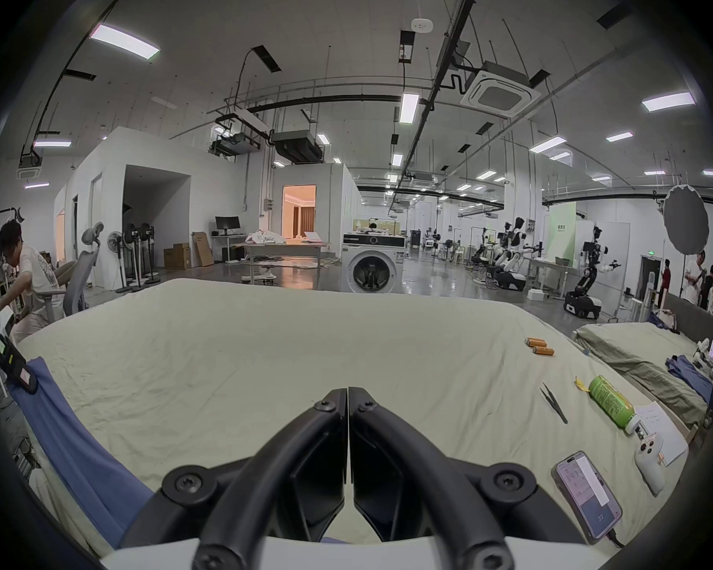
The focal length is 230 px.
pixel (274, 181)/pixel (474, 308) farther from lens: Pixel (274, 181)
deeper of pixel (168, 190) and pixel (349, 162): Pixel (349, 162)
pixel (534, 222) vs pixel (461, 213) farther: Pixel (461, 213)
